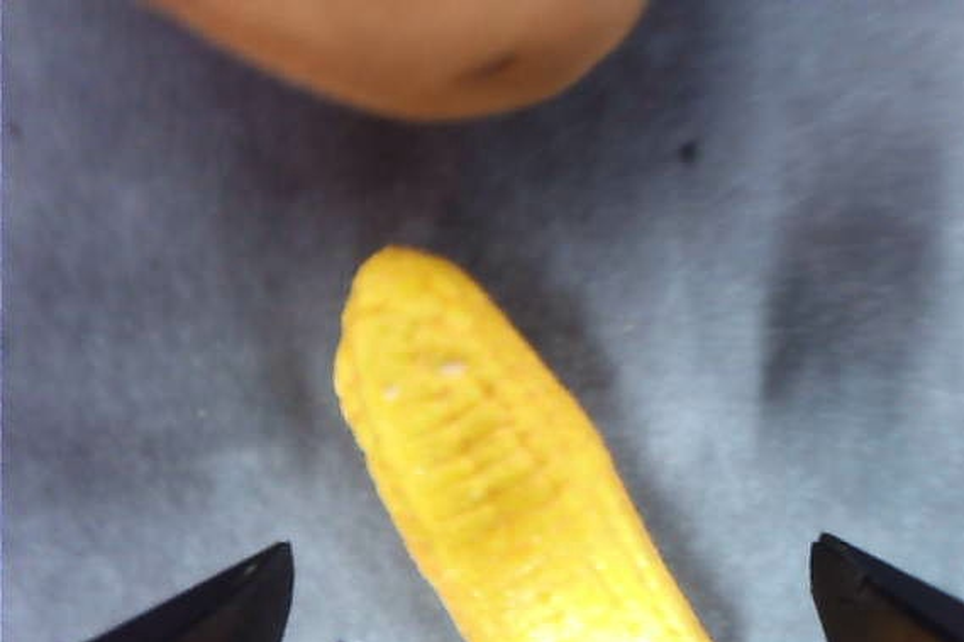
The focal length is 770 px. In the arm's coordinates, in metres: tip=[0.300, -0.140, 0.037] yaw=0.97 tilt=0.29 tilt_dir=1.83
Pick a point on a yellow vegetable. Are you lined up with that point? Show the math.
Yellow vegetable: at (544, 575)
Spot straight below the gripper: (554, 563)
Error right in the image ≈ -0.003 m
Error up in the image ≈ 0.001 m
Image right, in the arm's axes = (cos(yaw), sin(yaw)) = (cos(0.97), sin(0.97)) = (0.565, 0.825)
Image up, in the arm's axes = (-sin(yaw), cos(yaw)) = (-0.825, 0.565)
Move = error right · image right + error up · image up = -0.003 · (0.565, 0.825) + 0.001 · (-0.825, 0.565) = (-0.003, -0.002) m
New position = tip + move = (0.300, -0.140) + (-0.003, -0.002) = (0.297, -0.142) m
Length of the move = √((-0.003)² + (-0.002)²) = 0.004 m
Lined up (within 0.02 m)? 0.004 < 0.02, so yes
